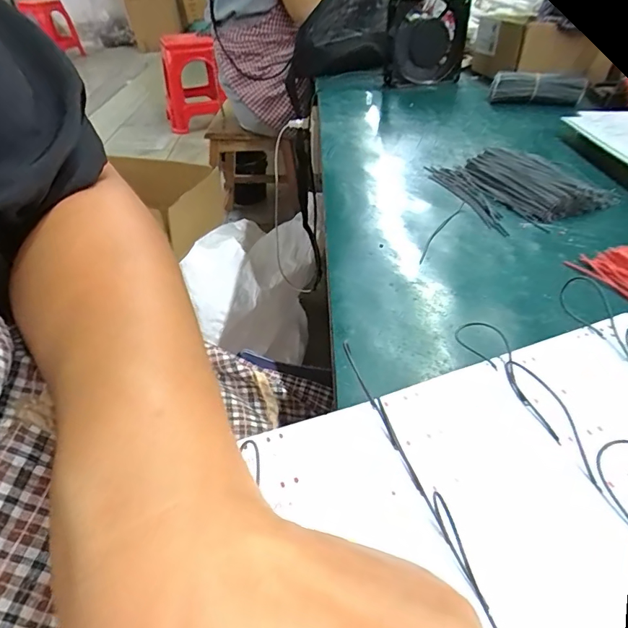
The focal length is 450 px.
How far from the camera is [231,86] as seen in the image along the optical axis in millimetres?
1269

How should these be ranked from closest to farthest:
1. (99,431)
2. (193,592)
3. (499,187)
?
(193,592)
(99,431)
(499,187)

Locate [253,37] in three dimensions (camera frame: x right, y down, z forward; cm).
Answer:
(-15.8, -72.6, 118.8)

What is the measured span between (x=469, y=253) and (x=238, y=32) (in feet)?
3.635

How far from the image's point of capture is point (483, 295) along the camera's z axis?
32.4 cm

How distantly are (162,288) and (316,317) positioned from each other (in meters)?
0.968

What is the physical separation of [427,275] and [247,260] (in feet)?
2.653

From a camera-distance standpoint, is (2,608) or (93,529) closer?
(93,529)

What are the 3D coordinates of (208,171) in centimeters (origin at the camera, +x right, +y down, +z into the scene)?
(-29.2, -39.3, 125.0)

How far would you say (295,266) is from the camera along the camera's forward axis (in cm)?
108.0

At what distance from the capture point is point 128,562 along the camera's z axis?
0.095 metres

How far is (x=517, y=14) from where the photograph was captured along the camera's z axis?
945 millimetres

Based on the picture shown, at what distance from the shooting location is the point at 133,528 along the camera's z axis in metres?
0.100

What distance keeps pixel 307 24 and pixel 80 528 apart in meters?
1.052

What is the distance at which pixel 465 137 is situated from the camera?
1.822 ft

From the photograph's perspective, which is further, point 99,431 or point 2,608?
point 2,608

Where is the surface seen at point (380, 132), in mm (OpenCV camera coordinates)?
(86, -237, 592)

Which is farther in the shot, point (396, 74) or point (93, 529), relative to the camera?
point (396, 74)

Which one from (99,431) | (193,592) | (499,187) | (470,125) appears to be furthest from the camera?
(470,125)

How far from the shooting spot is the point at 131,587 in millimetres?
92

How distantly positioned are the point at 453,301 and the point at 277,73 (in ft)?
3.494

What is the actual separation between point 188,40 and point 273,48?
4.550 feet

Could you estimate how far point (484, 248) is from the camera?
0.370 meters
